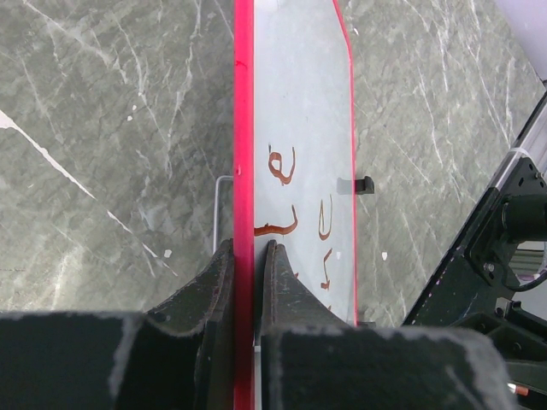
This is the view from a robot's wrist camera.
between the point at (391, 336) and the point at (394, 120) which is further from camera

The point at (394, 120)

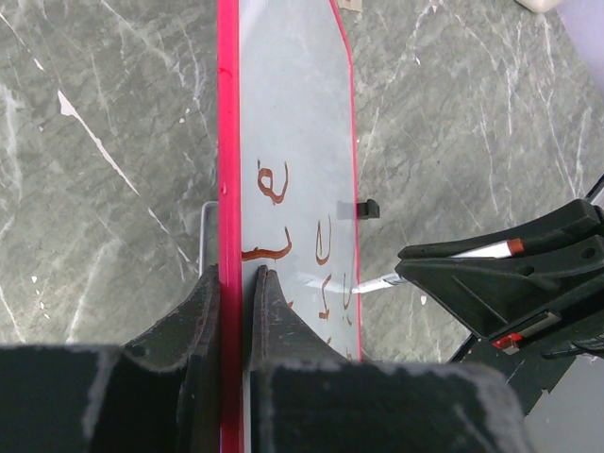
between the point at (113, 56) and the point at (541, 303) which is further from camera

The point at (113, 56)

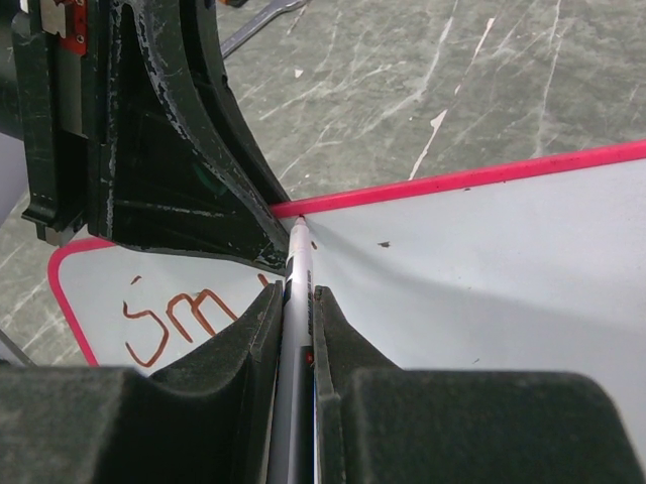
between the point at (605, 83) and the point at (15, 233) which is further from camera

The point at (15, 233)

